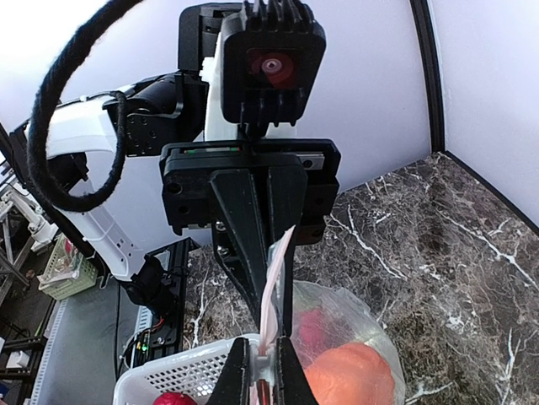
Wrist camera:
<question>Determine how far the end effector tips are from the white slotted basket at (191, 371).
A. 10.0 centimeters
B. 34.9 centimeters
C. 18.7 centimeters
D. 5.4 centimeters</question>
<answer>B</answer>
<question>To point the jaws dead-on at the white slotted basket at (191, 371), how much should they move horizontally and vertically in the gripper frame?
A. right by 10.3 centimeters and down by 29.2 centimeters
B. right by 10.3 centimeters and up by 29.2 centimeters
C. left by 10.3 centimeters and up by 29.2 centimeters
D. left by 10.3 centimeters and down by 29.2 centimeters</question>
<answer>D</answer>
